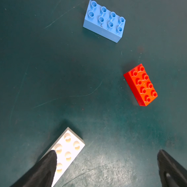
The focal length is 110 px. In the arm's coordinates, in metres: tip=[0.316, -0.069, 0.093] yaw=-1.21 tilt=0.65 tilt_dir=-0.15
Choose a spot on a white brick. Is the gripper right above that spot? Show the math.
White brick: at (70, 147)
Where the gripper would land: (89, 135)
Gap right in the picture: about -0.028 m
Gap up in the picture: about -0.006 m
Picture right, in the arm's axes = (cos(yaw), sin(yaw)) = (cos(-1.21), sin(-1.21)) = (0.353, -0.936)
Picture up, in the arm's axes = (-sin(yaw), cos(yaw)) = (0.936, 0.353)
Move = gap right * picture right + gap up * picture up = -0.028 * (0.353, -0.936) + (-0.006) * (0.936, 0.353) = (-0.015, 0.024) m
Goal = tip + move = (0.316, -0.069) + (-0.015, 0.024) = (0.301, -0.045) m
Distance to move = sqrt((-0.015)^2 + 0.024^2) = 0.028 m
Lined up (within 0.02 m)? 0.028 >= 0.02, so no
